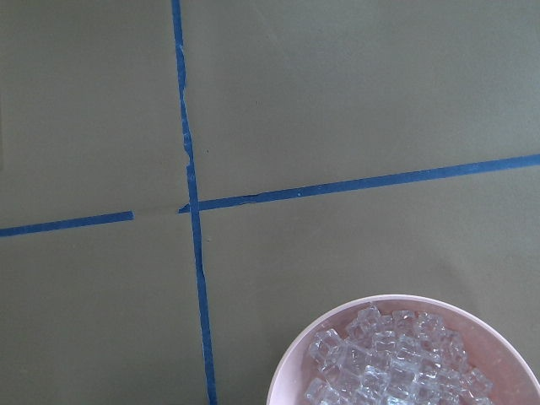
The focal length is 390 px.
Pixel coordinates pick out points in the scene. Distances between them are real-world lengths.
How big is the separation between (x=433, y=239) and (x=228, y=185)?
0.213 m

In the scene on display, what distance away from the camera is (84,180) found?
447 mm

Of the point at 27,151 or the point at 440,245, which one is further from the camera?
the point at 27,151

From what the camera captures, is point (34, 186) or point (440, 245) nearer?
point (440, 245)

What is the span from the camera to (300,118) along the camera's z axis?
1.334 feet

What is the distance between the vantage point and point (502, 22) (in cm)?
37.6

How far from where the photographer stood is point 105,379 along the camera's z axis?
42.8cm

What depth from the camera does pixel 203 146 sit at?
1.391 feet

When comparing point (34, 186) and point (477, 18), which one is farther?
point (34, 186)

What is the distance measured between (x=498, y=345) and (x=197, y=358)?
28.2 cm

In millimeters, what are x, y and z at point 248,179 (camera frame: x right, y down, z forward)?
(-24, -23, 413)

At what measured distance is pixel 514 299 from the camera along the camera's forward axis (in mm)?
361

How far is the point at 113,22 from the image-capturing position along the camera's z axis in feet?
1.487

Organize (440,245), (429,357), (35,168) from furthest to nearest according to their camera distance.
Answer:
(35,168), (440,245), (429,357)

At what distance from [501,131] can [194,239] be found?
324mm

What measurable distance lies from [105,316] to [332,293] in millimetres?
251

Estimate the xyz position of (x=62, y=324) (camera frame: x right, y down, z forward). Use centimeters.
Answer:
(-23.7, 14.0, 44.2)

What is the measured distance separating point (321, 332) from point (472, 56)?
0.300 metres

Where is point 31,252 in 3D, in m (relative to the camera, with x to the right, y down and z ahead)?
(-0.279, 0.060, 0.455)

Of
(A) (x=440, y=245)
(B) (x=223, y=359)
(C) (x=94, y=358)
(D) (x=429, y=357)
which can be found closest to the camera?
(D) (x=429, y=357)

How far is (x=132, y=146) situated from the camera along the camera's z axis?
1.441 ft

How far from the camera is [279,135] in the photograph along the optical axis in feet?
1.344

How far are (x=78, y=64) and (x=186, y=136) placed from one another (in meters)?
0.164
